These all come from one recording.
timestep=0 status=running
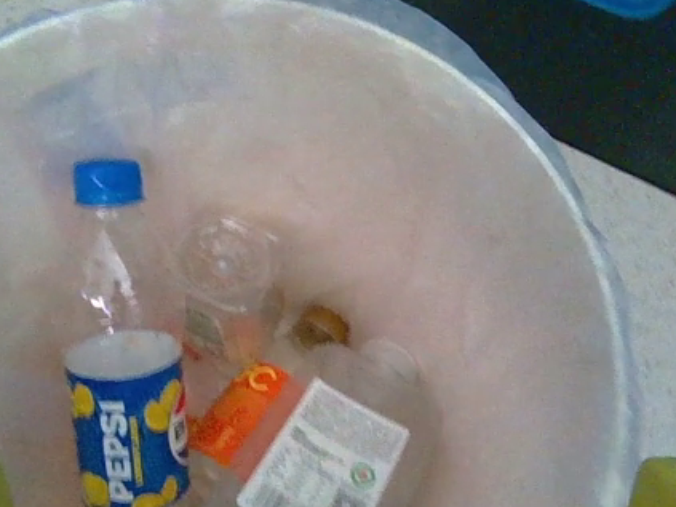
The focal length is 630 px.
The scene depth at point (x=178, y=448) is 31.3 centimetres.
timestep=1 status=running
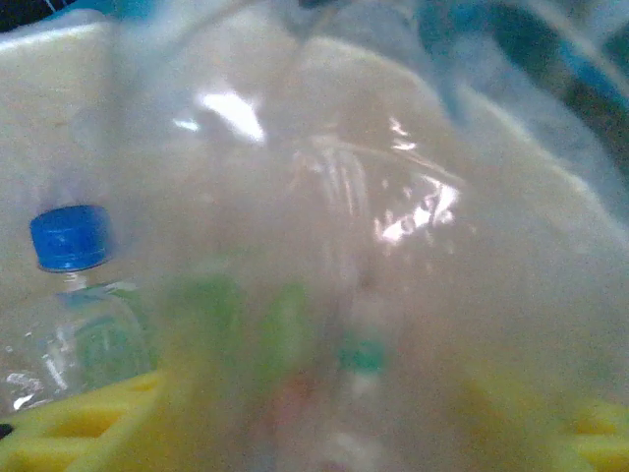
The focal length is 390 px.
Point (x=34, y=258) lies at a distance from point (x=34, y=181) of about 3.6 centimetres.
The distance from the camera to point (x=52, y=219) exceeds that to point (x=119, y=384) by 7.3 centimetres.
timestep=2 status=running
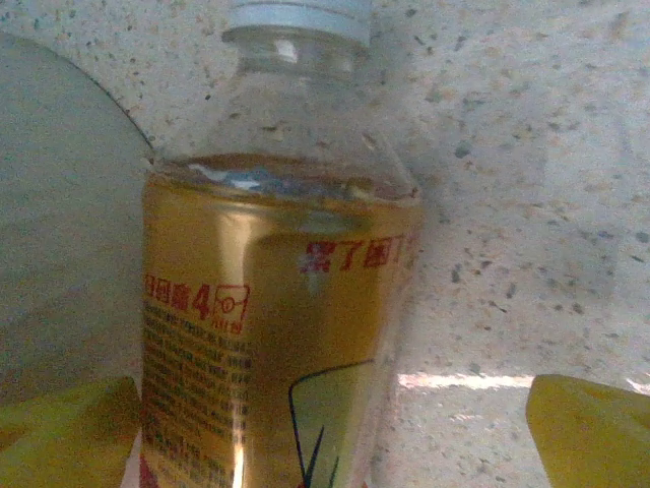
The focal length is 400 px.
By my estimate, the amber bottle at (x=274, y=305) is 6.9 centimetres from the camera.
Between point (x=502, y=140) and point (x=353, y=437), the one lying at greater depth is point (x=502, y=140).
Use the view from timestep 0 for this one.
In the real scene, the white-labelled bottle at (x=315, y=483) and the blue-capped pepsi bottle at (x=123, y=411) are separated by 10.1 centimetres, point to point.
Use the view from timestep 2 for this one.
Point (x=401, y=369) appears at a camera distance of 13.4 centimetres.
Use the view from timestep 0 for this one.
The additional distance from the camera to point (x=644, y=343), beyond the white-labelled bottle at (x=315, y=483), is 18.5 centimetres.
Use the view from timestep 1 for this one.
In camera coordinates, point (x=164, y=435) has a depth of 7.5 centimetres.
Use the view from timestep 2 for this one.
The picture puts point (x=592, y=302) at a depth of 10.9 centimetres.
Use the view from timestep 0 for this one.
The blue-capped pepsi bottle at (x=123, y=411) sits 28.6 centimetres from the camera.
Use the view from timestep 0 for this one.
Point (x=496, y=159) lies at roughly 22.2 centimetres from the camera.
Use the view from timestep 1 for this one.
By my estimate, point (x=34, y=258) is 15.7 centimetres from the camera.
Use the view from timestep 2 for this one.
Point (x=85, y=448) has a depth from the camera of 7.3 centimetres.
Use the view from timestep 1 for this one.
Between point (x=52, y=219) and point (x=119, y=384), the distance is 10.5 centimetres.
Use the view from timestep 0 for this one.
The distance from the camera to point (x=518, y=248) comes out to 22.8 centimetres.
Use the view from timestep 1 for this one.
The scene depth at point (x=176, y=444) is 8.2 centimetres.
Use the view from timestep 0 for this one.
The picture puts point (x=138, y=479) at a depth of 29.7 centimetres.
